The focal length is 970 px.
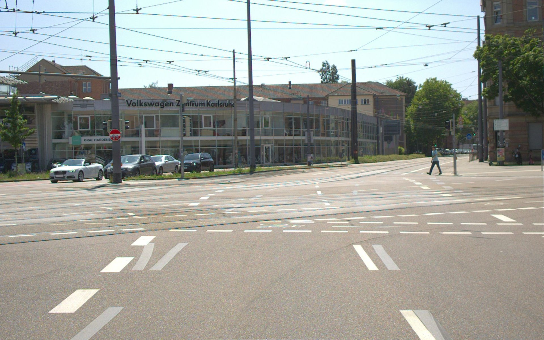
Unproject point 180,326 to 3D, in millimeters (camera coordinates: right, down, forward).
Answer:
(-792, 1410, 8616)

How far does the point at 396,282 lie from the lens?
11423mm

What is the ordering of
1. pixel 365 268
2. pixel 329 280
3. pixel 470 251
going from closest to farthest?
pixel 329 280
pixel 365 268
pixel 470 251

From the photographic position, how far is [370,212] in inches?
840

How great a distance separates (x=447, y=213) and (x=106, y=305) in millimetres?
12683

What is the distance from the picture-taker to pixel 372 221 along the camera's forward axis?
19.2 meters

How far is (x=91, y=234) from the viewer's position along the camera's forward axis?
16.9 m

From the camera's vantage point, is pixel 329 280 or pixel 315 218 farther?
pixel 315 218

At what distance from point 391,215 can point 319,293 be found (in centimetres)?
1031

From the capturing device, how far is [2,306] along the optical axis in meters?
9.79

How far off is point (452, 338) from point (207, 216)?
1324cm

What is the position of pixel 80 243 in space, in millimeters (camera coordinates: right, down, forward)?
(-3029, 1219, 15473)

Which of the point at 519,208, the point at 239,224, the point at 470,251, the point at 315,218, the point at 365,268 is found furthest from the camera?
the point at 519,208

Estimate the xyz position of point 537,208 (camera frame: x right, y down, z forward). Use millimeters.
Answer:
(6155, 953, 22323)

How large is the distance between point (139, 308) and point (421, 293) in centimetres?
309

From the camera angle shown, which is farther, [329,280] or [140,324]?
[329,280]

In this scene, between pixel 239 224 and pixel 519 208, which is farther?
pixel 519 208

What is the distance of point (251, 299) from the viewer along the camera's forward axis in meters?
10.1

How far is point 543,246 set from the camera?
15.2 m

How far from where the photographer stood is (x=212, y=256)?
13777 mm

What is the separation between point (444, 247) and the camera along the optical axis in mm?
14868

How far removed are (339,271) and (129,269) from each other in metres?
2.72

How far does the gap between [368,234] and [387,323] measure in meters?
8.22
